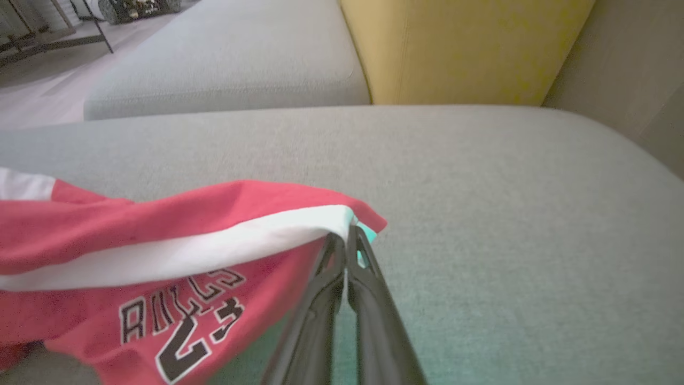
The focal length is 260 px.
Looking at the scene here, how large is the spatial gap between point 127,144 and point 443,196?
0.321m

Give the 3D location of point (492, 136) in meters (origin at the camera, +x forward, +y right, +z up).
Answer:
(0.277, 0.160, 0.083)

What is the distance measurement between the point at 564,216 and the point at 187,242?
0.255 meters

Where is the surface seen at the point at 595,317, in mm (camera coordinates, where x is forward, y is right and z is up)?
(148, 149, -61)

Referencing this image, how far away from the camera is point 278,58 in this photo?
498 mm

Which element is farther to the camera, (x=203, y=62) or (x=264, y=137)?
(x=203, y=62)

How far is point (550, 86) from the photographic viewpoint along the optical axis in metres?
0.456

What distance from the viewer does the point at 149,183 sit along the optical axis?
0.727ft

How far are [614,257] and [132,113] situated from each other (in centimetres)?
67.7

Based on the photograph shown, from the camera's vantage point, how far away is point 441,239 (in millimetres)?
182

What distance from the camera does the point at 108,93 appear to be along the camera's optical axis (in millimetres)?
464

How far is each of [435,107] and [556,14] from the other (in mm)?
233

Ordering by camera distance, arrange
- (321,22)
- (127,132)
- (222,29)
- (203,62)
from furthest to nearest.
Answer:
(321,22) > (222,29) > (203,62) > (127,132)

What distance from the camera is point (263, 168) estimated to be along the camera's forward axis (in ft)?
0.760

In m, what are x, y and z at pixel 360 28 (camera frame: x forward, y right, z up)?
(0.599, 0.042, 0.430)

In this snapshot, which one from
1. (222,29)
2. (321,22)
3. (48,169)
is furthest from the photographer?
(321,22)

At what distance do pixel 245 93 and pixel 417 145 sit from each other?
1.170 feet

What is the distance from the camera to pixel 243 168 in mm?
233

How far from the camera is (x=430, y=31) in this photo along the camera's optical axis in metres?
0.376

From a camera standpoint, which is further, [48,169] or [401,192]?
[48,169]

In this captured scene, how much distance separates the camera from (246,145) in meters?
0.261

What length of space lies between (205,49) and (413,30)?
411mm

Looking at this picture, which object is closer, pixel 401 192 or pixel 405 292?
pixel 405 292
